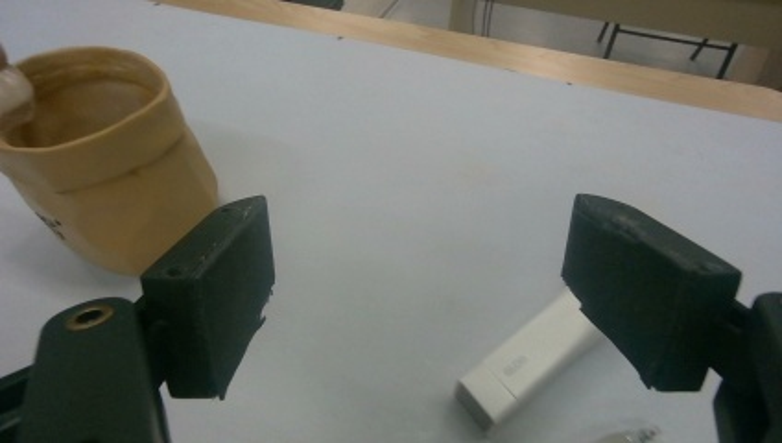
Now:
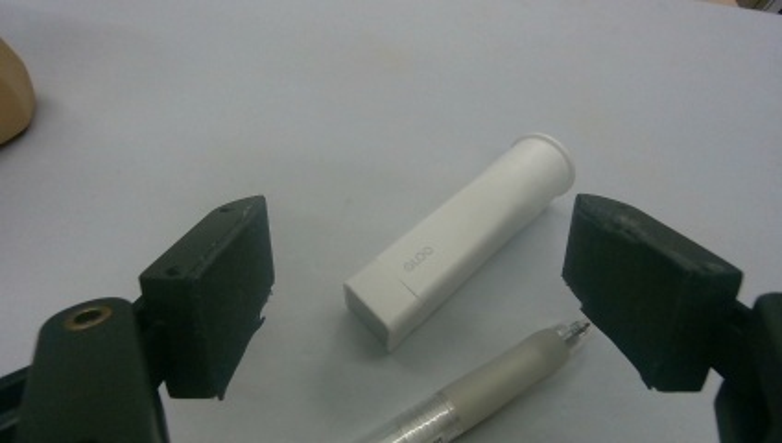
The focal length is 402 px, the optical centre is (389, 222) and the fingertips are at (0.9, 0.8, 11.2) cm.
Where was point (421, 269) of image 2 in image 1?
[518, 374]
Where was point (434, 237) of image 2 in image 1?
[527, 348]
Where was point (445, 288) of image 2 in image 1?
[535, 391]
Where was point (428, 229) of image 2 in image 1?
[522, 341]
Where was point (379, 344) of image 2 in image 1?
[479, 429]
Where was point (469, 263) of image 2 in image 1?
[555, 371]
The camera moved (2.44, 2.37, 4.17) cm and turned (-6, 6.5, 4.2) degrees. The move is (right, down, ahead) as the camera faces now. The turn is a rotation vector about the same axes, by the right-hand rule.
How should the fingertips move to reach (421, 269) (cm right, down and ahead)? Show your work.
In image 1: (518, 374)
Lens distortion: small
Without the rotation = (518, 374) rotated by (6, -6.5, -4.2) degrees = (475, 316)
Disparity in x = 475 - 421 = 54 px
Pixels from centre = 475 - 389 = 86 px
Depth = (focal length * move right - pixels from centre * move ahead) / disparity = (402 * 2.44 - 86 * 4.17) / 54 = (980.88 - 358.62) / 54 = 622.26 / 54 = 11.5 cm
Right of the camera = (x - centre x) * depth / focal length = (421 - 389) * 11.5 / 402 = 0.9 cm
Down from the camera = (y - centre y) * depth / focal length = (269 - 222) * 11.5 / 402 = 1.3 cm
Offset = (right, down, depth) - fingertips = (0.9, 1.3, 11.5) - (0.9, 0.8, 11.2) = (0.0, 0.5, 0.3) cm
Between the fingers? yes
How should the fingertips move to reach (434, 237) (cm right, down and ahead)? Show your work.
In image 1: (527, 348)
Lens distortion: small
Without the rotation = (527, 348) rotated by (6, -6.5, -4.2) degrees = (482, 292)
Disparity in y = 292 - 237 = 55 px
Pixels from centre = 292 - 222 = 70 px
Depth = (focal length * move down - pixels from centre * move ahead) / disparity = (402 * 2.37 - 70 * 4.17) / 55 = (952.74 - 291.9) / 55 = 660.84 / 55 = 12.0 cm
Right of the camera = (x - centre x) * depth / focal length = (434 - 389) * 12.0 / 402 = 1.3 cm
Down from the camera = (y - centre y) * depth / focal length = (237 - 222) * 12.0 / 402 = 0.4 cm
Offset = (right, down, depth) - fingertips = (1.3, 0.4, 12.0) - (0.9, 0.8, 11.2) = (0.4, -0.4, 0.8) cm
Between the fingers? maybe
